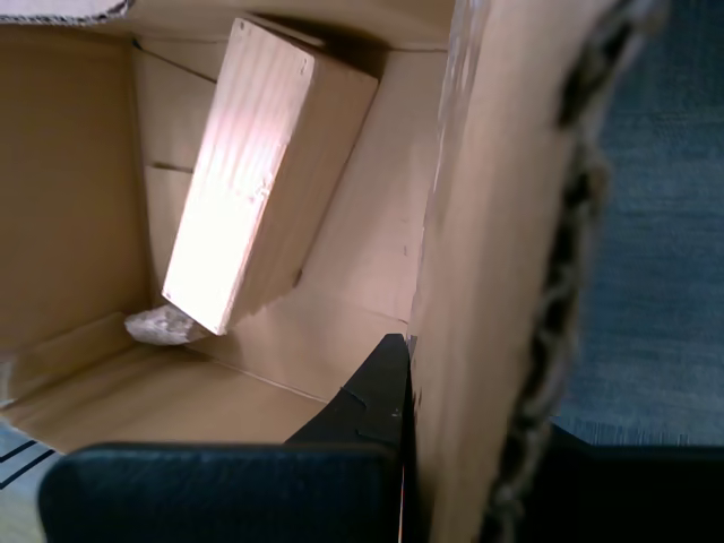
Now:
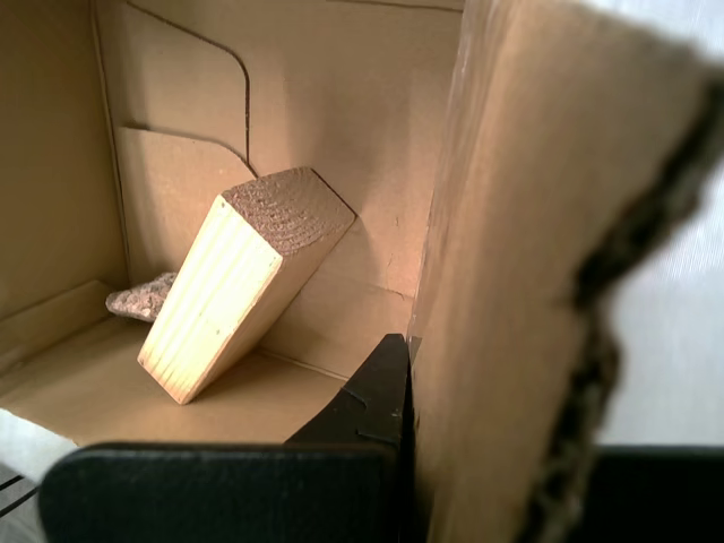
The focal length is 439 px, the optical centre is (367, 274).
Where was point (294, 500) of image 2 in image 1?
on the gripper
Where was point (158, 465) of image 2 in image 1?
on the gripper
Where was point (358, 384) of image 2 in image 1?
on the gripper
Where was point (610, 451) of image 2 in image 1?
on the gripper
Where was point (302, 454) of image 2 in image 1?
on the gripper
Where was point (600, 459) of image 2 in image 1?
on the gripper
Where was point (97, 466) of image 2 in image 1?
on the gripper
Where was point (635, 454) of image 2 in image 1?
on the gripper
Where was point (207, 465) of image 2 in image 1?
on the gripper
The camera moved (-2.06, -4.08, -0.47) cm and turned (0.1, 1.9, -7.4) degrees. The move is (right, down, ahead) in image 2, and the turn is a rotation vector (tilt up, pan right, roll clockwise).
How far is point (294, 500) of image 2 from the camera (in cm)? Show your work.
Match in image 1: it moves with the camera, so can't triangulate
Depth: about 3.5 cm
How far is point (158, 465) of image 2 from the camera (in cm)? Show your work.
Match in image 1: it moves with the camera, so can't triangulate
Depth: about 3.4 cm
